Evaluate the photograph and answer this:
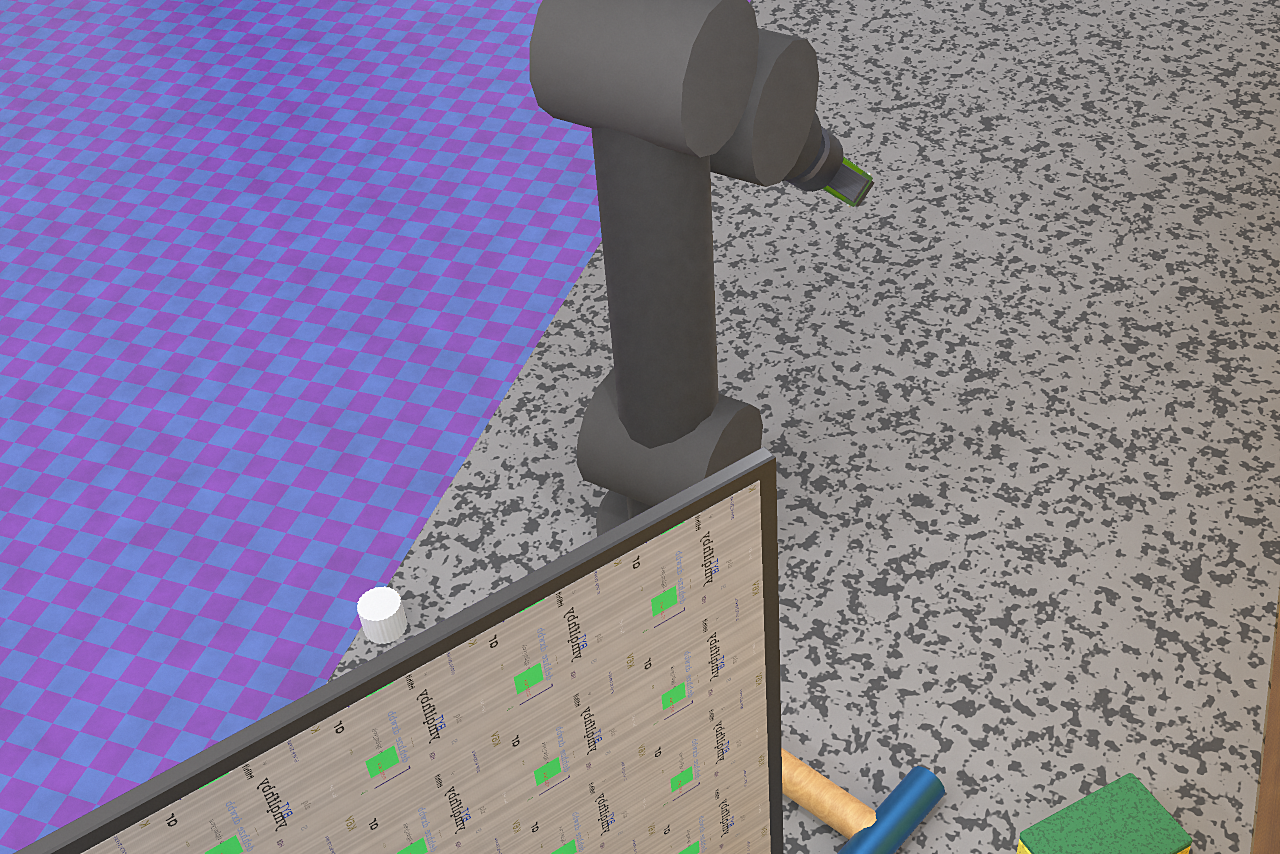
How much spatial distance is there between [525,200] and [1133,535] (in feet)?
5.635

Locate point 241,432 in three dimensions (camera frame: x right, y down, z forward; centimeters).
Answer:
(-60.6, 0.8, 236.2)

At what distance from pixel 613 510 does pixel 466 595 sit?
13.2 cm

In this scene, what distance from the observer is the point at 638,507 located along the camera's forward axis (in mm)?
1164

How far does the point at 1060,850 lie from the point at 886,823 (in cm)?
10.9

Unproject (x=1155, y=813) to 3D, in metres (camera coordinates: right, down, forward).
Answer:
(0.328, 0.246, 0.988)

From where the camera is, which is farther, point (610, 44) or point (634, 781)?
point (610, 44)

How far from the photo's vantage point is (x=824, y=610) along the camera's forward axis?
1171 mm

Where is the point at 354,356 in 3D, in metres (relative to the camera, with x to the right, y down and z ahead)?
(-0.454, -0.112, 2.471)

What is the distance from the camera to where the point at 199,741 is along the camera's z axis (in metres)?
1.954

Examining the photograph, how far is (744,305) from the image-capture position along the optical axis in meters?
1.435

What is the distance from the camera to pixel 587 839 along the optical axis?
0.727 meters

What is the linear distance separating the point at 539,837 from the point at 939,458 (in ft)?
2.175

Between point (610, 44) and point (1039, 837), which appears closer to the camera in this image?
point (610, 44)

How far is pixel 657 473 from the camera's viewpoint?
1107 mm

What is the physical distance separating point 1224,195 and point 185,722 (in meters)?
1.376

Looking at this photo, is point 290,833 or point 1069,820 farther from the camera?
point 1069,820

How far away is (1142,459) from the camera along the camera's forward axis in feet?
4.128

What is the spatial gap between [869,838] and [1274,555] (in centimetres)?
41.2

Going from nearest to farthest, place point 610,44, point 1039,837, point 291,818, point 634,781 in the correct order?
point 291,818, point 634,781, point 610,44, point 1039,837

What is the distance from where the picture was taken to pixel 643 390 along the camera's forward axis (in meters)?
1.071

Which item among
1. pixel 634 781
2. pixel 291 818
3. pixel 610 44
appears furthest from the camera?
pixel 610 44

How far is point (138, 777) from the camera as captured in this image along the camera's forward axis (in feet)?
6.305
